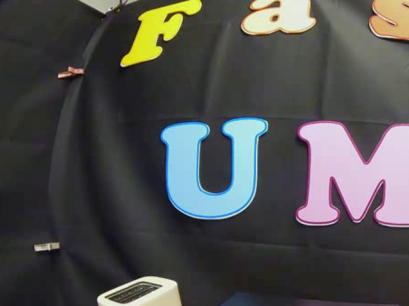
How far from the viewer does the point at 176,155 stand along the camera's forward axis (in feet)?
2.98

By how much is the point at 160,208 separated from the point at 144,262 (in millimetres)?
201

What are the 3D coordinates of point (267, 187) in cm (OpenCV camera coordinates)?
(16.9, 10.6, 77.7)

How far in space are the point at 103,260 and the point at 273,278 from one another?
61.1 cm

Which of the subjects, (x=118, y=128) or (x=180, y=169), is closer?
(x=180, y=169)

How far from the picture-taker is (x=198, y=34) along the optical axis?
3.257 feet

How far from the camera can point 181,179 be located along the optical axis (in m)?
0.89

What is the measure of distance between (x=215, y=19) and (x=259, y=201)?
750mm

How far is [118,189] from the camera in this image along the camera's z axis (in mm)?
967

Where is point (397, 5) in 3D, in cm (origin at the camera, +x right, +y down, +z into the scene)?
(54.2, -63.4, 75.4)

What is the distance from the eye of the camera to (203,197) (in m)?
0.85

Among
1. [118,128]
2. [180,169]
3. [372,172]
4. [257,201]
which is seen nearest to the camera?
[372,172]

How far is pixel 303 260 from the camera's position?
27.52 inches

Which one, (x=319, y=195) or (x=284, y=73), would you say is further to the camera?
(x=284, y=73)

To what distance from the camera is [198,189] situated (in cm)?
85.9

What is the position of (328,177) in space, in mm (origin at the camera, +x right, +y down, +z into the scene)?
(317, 69, 714)

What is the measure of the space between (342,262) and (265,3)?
101.1 cm

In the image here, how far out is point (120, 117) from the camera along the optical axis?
104.4 centimetres

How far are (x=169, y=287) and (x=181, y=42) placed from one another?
884 millimetres

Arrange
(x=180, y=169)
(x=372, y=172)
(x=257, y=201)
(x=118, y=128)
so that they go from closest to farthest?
(x=372, y=172)
(x=257, y=201)
(x=180, y=169)
(x=118, y=128)

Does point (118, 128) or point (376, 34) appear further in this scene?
point (118, 128)

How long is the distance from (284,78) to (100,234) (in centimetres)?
82.1

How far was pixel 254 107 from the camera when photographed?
0.84 m
